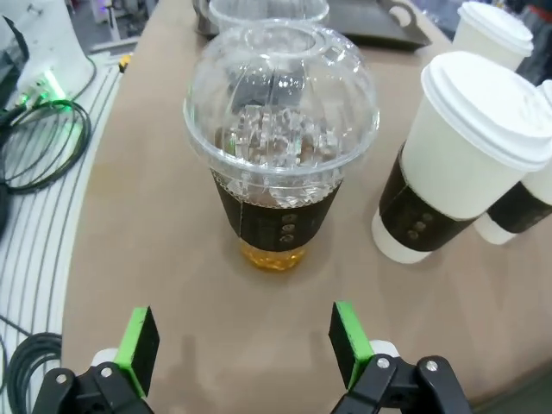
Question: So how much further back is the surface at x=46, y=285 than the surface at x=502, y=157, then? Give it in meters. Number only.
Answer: 0.248

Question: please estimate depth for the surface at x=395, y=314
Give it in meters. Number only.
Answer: 0.232

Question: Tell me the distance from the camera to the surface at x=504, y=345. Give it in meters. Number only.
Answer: 0.214

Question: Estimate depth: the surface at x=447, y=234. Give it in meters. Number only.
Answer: 0.196

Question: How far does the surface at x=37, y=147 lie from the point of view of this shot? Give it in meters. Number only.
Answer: 0.491

